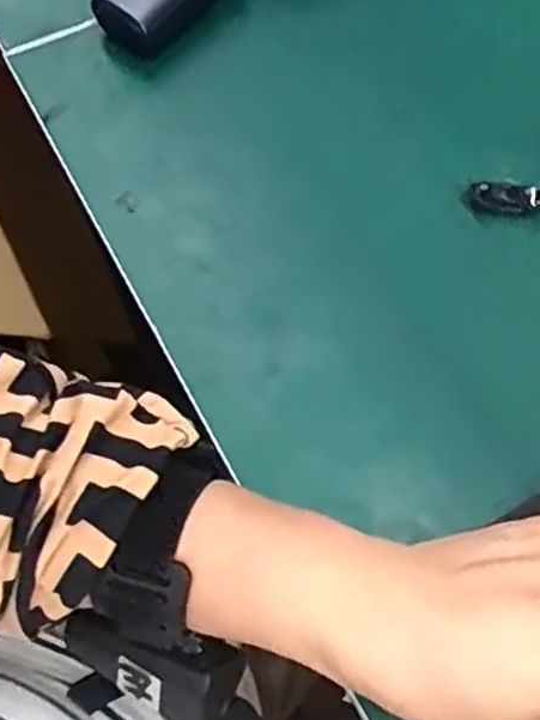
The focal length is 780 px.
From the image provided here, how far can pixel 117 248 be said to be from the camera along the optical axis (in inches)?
16.75

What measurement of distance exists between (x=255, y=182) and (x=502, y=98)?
150 mm

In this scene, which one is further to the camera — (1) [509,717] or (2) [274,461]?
(2) [274,461]

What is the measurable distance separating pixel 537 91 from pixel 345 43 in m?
0.118

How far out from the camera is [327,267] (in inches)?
16.11

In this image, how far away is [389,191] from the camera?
1.400ft

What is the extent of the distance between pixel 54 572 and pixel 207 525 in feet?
0.182

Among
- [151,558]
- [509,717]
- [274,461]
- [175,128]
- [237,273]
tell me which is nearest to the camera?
[509,717]

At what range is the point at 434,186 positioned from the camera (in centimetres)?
42.5

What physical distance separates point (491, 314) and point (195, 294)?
0.501 ft

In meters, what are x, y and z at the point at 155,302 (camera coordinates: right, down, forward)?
(-0.059, -0.029, 0.411)

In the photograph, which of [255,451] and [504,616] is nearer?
[504,616]

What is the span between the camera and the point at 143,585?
0.908 feet

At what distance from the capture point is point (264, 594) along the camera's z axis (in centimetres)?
26.6

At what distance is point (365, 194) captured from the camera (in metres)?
0.429

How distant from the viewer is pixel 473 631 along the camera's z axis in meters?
0.250

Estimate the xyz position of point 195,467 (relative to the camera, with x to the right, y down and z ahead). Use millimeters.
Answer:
(-28, 41, 299)

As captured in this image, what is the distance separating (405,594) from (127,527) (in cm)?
9.9

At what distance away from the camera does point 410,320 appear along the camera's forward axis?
39.4 centimetres

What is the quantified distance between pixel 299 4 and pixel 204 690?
0.398 m

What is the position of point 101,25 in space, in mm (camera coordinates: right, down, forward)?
(-99, -198, 479)

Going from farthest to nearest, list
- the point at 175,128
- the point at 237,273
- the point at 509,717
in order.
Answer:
the point at 175,128
the point at 237,273
the point at 509,717

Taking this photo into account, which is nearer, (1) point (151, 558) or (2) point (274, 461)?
(1) point (151, 558)
